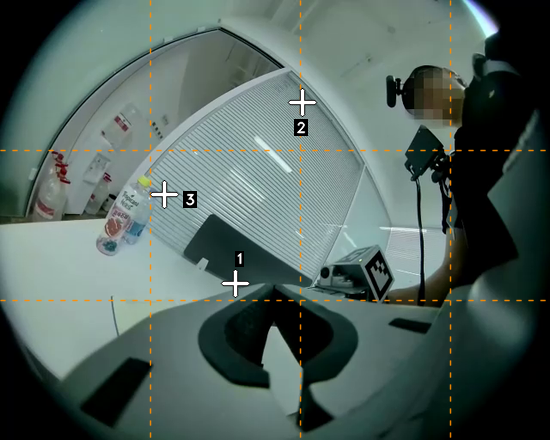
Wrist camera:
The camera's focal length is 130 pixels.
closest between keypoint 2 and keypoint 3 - Keypoint 3.
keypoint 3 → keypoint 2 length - 48.2 inches.
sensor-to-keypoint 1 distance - 23.9 inches.
